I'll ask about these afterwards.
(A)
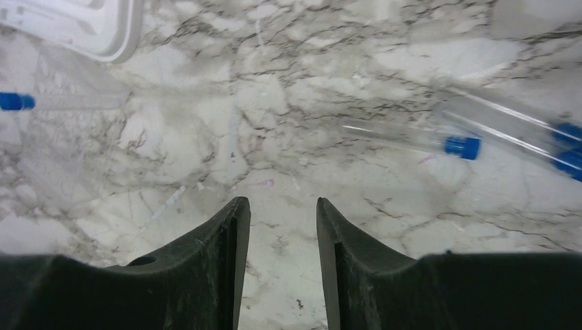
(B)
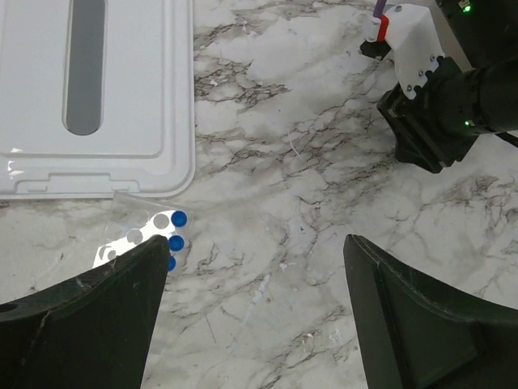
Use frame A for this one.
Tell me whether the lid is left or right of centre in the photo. Left
